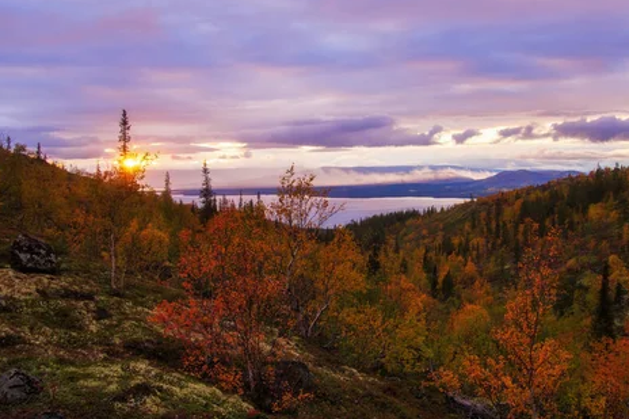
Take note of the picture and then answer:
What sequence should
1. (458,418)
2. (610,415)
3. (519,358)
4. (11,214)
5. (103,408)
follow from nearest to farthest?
(103,408) < (519,358) < (458,418) < (610,415) < (11,214)

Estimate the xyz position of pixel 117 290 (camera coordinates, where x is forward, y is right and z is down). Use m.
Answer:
(42.73, -18.98, 7.87)

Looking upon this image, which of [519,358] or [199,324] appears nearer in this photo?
[199,324]

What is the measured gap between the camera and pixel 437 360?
67.2 meters

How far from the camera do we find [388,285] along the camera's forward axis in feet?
251

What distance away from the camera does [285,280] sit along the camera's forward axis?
41638 millimetres

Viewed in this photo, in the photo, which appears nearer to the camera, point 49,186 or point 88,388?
point 88,388

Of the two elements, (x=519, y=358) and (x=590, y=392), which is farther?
(x=590, y=392)

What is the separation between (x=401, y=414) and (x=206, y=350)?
57.6 ft

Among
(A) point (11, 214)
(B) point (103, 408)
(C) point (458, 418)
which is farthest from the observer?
(A) point (11, 214)

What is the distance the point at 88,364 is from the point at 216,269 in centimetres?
934

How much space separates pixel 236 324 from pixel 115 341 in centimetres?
1061

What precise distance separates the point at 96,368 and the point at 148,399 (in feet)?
17.7

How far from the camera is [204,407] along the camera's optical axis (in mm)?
24442

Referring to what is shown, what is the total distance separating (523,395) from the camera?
35.5m

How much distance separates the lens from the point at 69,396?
2200 cm

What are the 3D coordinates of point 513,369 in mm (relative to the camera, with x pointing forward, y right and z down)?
(58787, 26946, 21701)

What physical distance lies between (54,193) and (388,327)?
200ft

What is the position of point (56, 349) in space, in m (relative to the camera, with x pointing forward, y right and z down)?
(29.02, -16.79, 9.11)

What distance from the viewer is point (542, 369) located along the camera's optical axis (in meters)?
35.0

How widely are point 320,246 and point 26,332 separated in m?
34.8

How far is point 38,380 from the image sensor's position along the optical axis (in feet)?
74.2

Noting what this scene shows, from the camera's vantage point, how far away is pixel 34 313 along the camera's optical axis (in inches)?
1297
